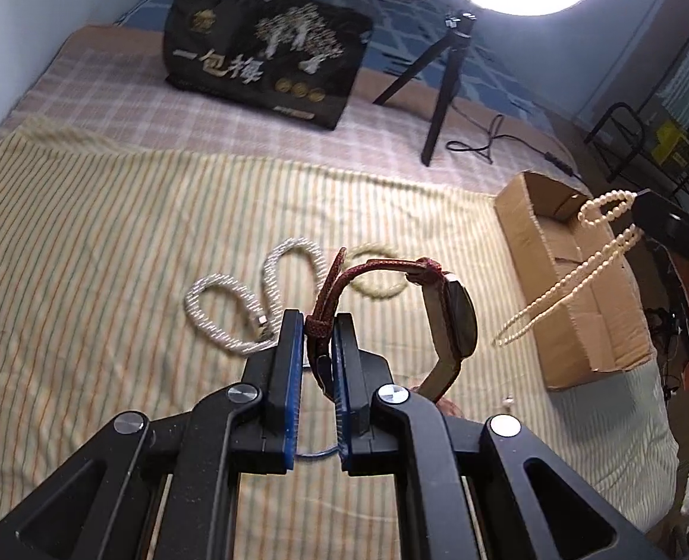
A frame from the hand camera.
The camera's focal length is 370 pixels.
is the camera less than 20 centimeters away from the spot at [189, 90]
no
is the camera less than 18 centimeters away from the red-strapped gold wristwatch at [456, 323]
yes
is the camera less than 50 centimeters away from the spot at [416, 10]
no
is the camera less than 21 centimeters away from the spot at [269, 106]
no
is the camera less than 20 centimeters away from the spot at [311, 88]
no
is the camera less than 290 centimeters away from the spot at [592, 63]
yes
